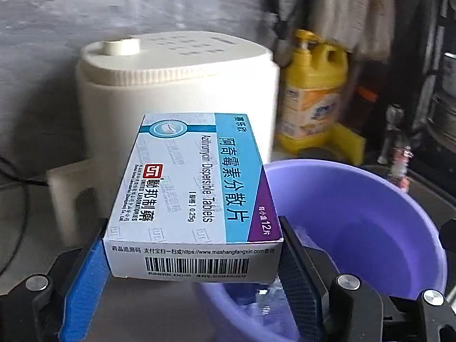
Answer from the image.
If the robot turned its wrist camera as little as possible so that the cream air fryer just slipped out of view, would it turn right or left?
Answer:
Right
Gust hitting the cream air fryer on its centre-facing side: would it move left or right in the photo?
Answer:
Left
